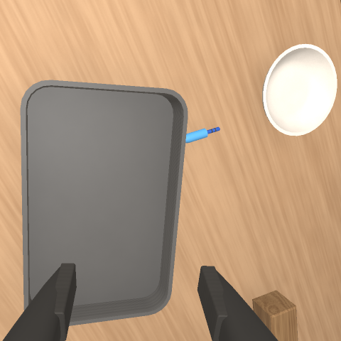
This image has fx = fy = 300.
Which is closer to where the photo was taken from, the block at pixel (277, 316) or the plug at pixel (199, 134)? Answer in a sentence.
Checking the block at pixel (277, 316) against the plug at pixel (199, 134), the one with less depth is the plug.
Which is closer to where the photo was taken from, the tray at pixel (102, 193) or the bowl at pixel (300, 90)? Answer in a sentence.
Checking the tray at pixel (102, 193) against the bowl at pixel (300, 90), the one with less depth is the tray.
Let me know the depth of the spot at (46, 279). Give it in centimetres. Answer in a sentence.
The camera sees the spot at (46, 279) at a depth of 24.2 cm.
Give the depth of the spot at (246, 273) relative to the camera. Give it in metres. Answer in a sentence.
Looking through the camera, the spot at (246, 273) is about 0.330 m away.
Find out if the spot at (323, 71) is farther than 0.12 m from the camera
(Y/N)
Y
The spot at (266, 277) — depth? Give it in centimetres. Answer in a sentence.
The spot at (266, 277) appears at a camera distance of 34.2 cm.
